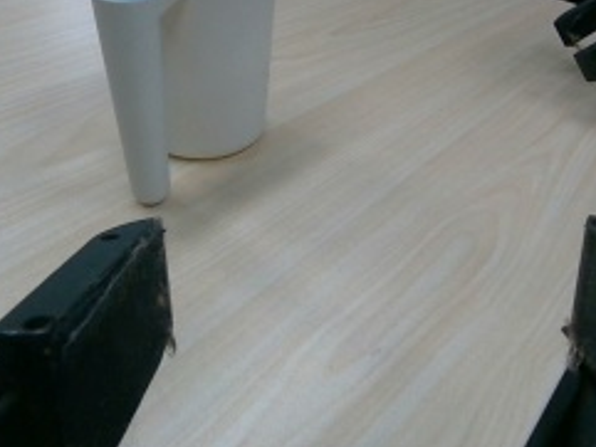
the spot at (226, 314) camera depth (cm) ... 21.0
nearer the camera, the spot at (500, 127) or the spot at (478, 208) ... spot at (478, 208)
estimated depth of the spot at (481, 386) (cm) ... 19.2
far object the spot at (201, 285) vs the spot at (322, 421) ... spot at (201, 285)
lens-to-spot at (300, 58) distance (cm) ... 38.1
